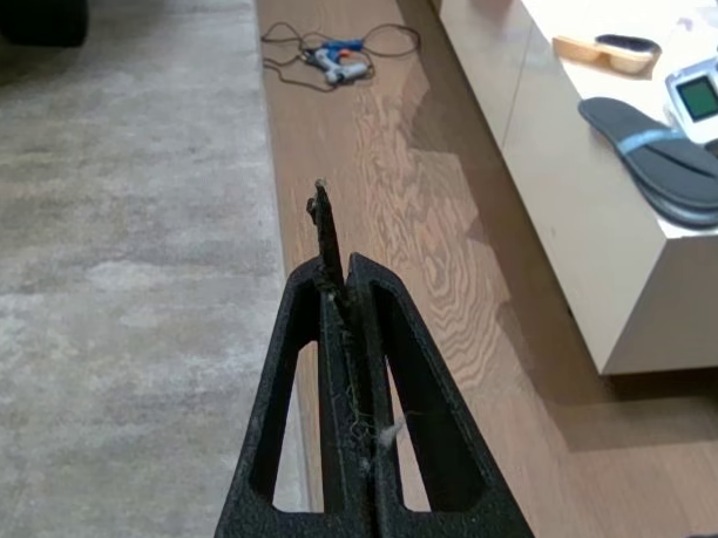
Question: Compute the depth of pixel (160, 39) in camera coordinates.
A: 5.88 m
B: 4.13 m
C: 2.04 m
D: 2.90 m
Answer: C

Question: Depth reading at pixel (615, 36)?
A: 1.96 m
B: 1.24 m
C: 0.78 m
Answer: B

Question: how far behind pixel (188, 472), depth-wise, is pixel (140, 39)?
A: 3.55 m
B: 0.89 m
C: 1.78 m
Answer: B

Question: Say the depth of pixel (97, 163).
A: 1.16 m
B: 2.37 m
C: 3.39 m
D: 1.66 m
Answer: D

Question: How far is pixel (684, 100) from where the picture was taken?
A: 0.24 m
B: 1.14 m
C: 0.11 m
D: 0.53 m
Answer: B

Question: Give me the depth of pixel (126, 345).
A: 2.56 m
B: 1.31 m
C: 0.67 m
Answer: B

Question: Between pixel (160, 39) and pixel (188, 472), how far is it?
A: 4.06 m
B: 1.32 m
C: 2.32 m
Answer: B

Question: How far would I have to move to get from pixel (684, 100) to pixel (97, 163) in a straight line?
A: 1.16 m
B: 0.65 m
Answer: A

